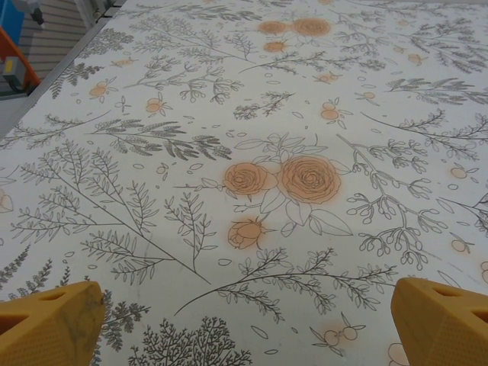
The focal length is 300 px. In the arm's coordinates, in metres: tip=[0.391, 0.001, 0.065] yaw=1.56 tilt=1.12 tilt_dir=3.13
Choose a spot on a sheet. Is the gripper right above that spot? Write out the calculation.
Sheet: at (245, 164)
Where the gripper would land: (248, 336)
Offset right in the picture ≈ 0.000 m
Offset up in the picture ≈ 0.106 m
Picture right, in the arm's axes = (cos(yaw), sin(yaw)) = (cos(1.56), sin(1.56)) = (0.011, 1.000)
Picture up, in the arm's axes = (-sin(yaw), cos(yaw)) = (-1.000, 0.011)
Move = offset right × picture right + offset up × picture up = 0.000 × (0.011, 1.000) + 0.106 × (-1.000, 0.011) = (-0.106, 0.001) m
New position = tip + move = (0.391, 0.001) + (-0.106, 0.001) = (0.285, 0.002) m
Distance to move = √((-0.106)² + 0.001²) = 0.106 m
Lined up (within 0.02 m)? 0.106 ≥ 0.02, so no
